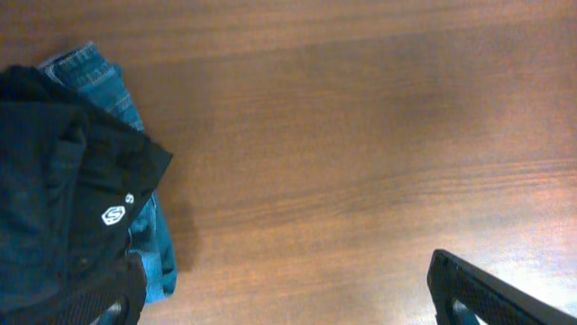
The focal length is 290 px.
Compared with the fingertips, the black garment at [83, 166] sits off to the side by 19 centimetres left.
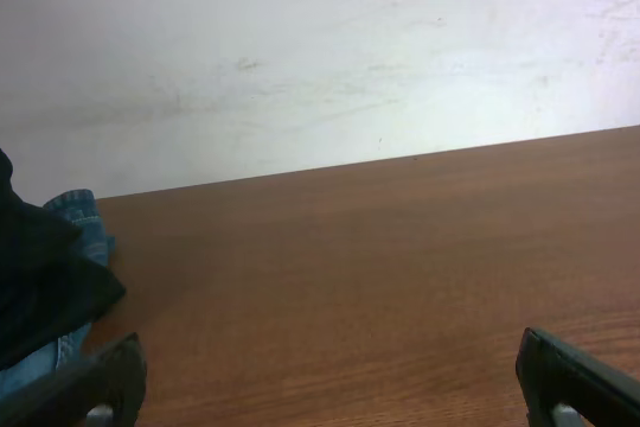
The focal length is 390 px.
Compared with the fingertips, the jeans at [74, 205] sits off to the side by 29 centimetres left.
